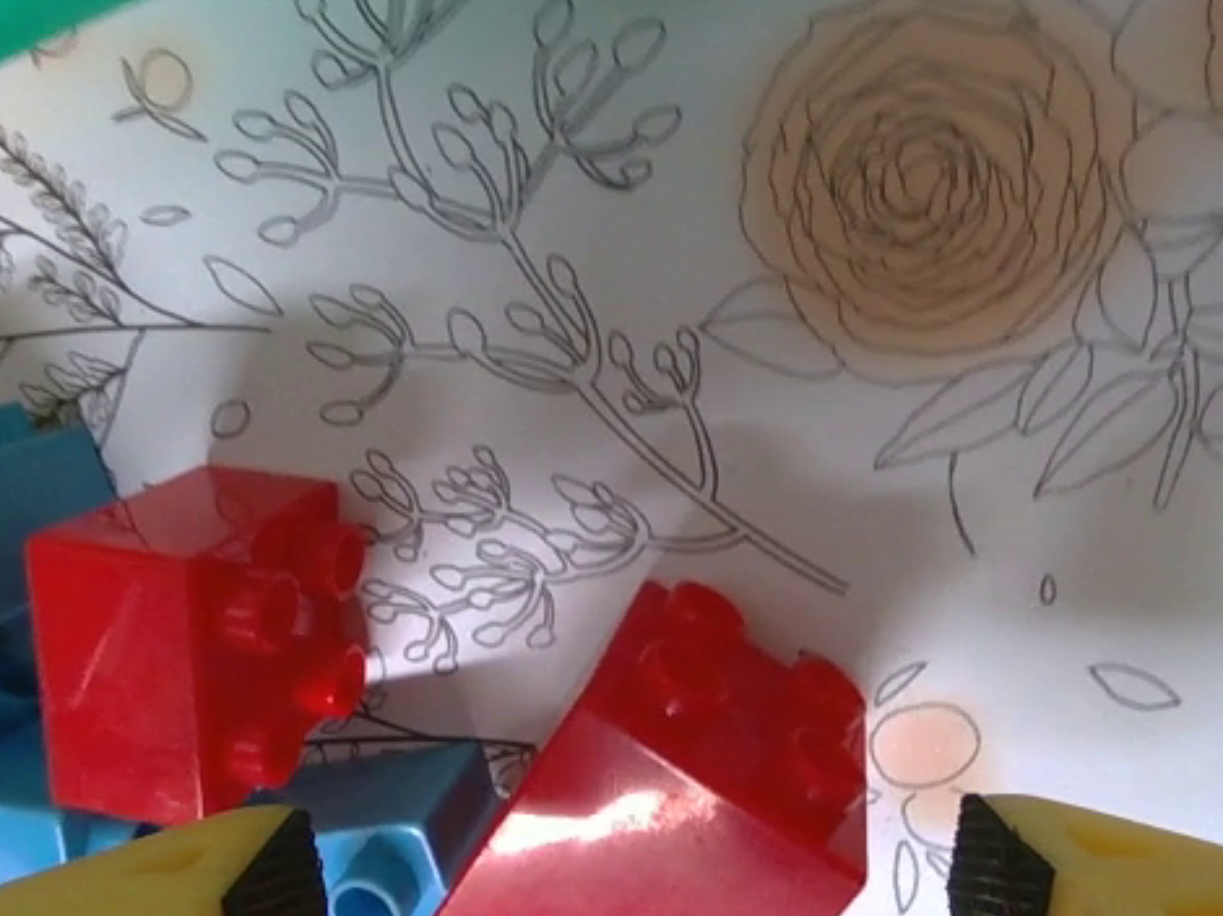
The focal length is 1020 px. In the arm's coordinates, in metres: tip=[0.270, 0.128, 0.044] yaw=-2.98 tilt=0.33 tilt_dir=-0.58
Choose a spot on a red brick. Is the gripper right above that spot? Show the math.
Red brick: at (657, 839)
Going straight down, the gripper lands at: (641, 835)
Gap right in the image ≈ 0.001 m
Gap up in the image ≈ 0.000 m
Image right, in the arm's axes = (cos(yaw), sin(yaw)) = (cos(-2.98), sin(-2.98)) = (-0.987, -0.161)
Image up, in the arm's axes = (-sin(yaw), cos(yaw)) = (0.161, -0.987)
Move = gap right × image right + gap up × image up = 0.001 × (-0.987, -0.161) + 0.000 × (0.161, -0.987) = (-0.001, 0.000) m
Target = tip + move = (0.270, 0.128) + (-0.001, 0.000) = (0.269, 0.128) m
Distance to move = √((-0.001)² + 0.000²) = 0.001 m
Lined up (within 0.02 m)? 0.001 < 0.02, so yes
